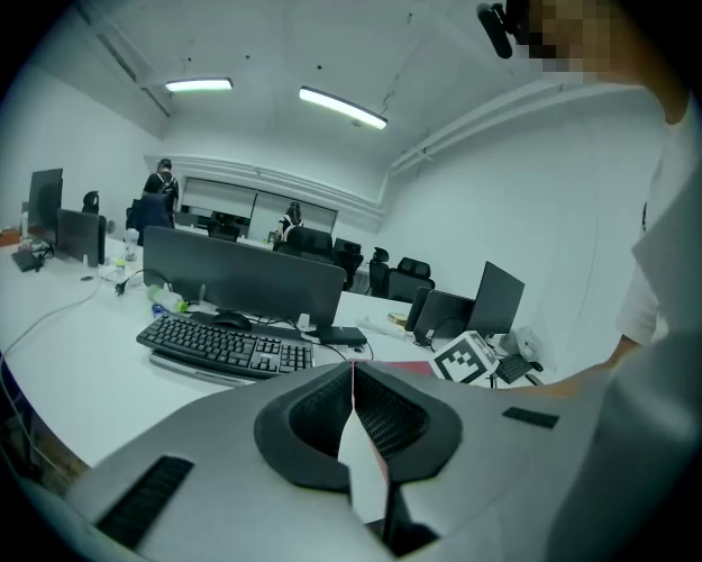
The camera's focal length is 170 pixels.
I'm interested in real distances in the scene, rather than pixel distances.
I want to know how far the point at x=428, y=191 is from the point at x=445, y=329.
241.2 cm
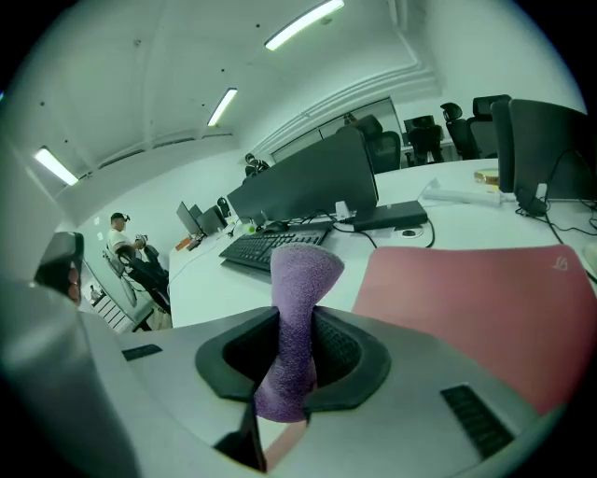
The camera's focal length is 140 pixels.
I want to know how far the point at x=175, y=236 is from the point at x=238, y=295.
381.8 cm
